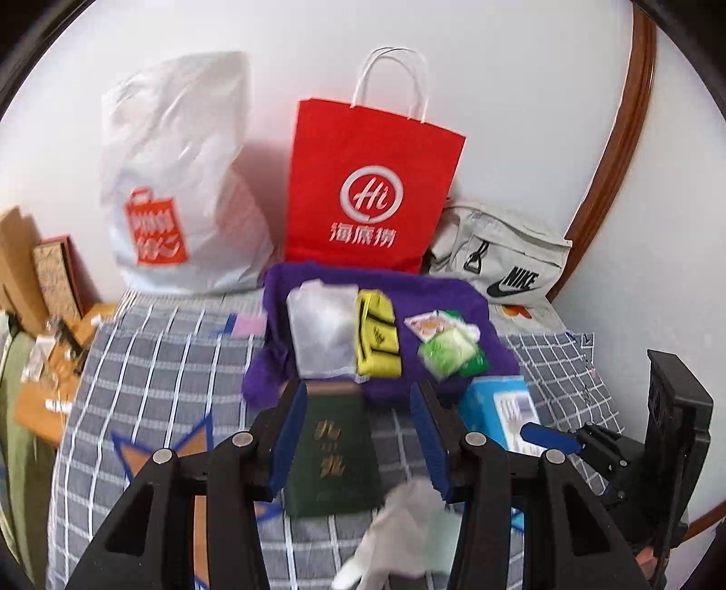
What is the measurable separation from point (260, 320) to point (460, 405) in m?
0.283

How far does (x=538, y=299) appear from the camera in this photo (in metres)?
0.521

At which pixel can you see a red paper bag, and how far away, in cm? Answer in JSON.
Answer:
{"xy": [372, 182], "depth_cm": 34.3}

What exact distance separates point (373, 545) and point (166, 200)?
1.289 ft

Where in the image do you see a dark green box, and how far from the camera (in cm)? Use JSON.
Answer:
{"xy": [334, 459], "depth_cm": 20.2}

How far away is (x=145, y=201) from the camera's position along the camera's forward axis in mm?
220

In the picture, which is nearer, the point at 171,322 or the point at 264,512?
the point at 264,512

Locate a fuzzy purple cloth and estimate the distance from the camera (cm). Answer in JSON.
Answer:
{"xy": [454, 300], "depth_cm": 46.2}

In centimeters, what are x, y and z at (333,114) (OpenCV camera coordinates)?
(-3.0, -24.2, 27.2)

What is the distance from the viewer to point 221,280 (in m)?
0.346

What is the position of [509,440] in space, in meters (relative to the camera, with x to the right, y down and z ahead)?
(0.161, 0.133, 0.245)

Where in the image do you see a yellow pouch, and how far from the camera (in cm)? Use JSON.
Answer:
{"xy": [378, 341], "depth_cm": 34.1}

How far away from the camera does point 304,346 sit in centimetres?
31.5

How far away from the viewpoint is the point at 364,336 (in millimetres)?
324

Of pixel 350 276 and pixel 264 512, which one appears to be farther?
pixel 350 276

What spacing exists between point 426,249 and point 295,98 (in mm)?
326

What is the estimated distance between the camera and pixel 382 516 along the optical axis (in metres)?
0.213

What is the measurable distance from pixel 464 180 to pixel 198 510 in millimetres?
643

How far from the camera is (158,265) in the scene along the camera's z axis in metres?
0.283

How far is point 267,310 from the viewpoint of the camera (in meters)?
0.331

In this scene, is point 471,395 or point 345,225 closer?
point 471,395
